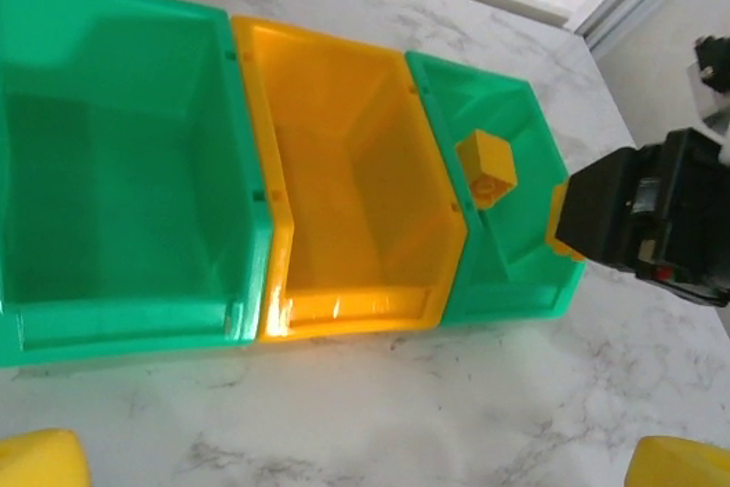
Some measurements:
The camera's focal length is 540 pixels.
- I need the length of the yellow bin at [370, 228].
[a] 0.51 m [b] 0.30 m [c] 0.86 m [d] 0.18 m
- [d]
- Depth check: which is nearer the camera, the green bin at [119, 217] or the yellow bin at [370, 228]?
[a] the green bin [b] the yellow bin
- [a]
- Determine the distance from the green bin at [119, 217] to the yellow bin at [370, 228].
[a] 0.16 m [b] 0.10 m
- [a]
